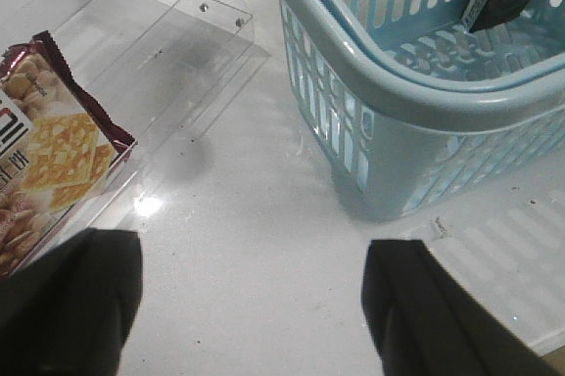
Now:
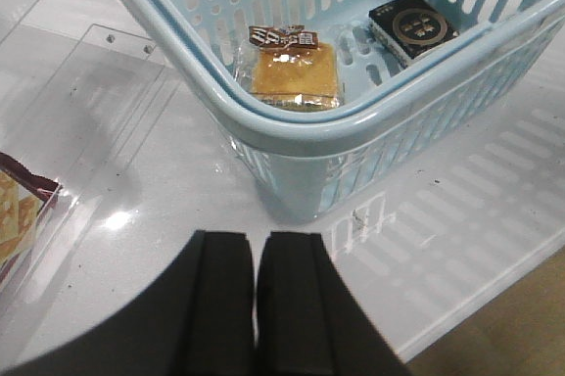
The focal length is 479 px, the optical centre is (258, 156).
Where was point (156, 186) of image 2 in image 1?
[229, 158]
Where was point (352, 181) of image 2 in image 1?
[447, 183]
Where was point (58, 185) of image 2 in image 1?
[134, 140]
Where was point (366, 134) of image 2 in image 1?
[509, 117]
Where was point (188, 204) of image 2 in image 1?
[259, 181]
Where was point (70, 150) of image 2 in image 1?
[148, 109]
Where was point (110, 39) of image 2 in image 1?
[203, 8]
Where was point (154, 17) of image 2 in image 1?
out of view
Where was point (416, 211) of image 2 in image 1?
[506, 231]
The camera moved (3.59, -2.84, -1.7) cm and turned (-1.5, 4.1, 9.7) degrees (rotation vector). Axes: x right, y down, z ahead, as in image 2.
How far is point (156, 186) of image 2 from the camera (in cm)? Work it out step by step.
In image 1: (229, 158)
Lens distortion: small
With the camera's turn undone = (229, 158) rotated by (1.5, -4.1, -9.7) degrees = (194, 153)
Shift in x = 194 − 156 = 38 px
Pixels from centre = 194 − 258 = -64 px
Depth = (focal length × move right − pixels from centre × move ahead) / shift = (479 × 3.59 − (-64) × (-1.7)) / 38 = (1719.61 − 108.8) / 38 = 1610.81 / 38 = 42.4 cm
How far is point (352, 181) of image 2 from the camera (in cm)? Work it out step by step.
In image 1: (447, 183)
Lens distortion: small
With the camera's turn undone = (447, 183) rotated by (1.5, -4.1, -9.7) degrees = (409, 141)
Shift in x = 409 − 352 = 57 px
Pixels from centre = 409 − 258 = 151 px
Depth = (focal length × move right − pixels from centre × move ahead) / shift = (479 × 3.59 − 151 × (-1.7)) / 57 = (1719.61 − (-256.7)) / 57 = 1976.31 / 57 = 34.7 cm
